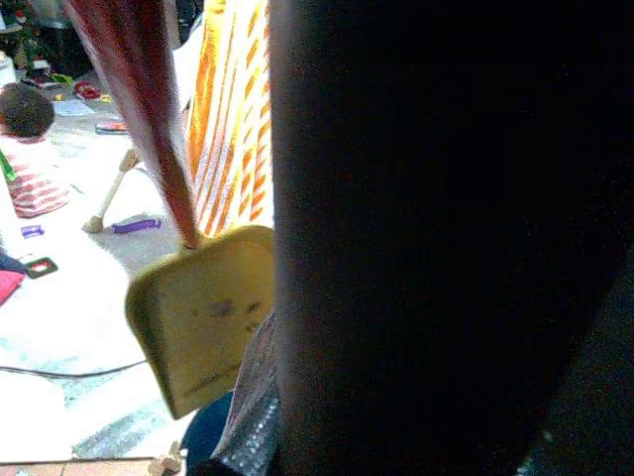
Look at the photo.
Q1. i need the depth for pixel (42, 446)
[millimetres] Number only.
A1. 781

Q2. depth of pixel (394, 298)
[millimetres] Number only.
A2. 61

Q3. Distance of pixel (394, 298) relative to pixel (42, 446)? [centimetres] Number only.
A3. 99.4

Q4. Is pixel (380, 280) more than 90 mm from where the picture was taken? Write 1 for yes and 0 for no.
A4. 0

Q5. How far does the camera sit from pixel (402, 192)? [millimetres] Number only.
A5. 54

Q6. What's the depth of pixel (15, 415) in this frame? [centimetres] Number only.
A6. 81.8

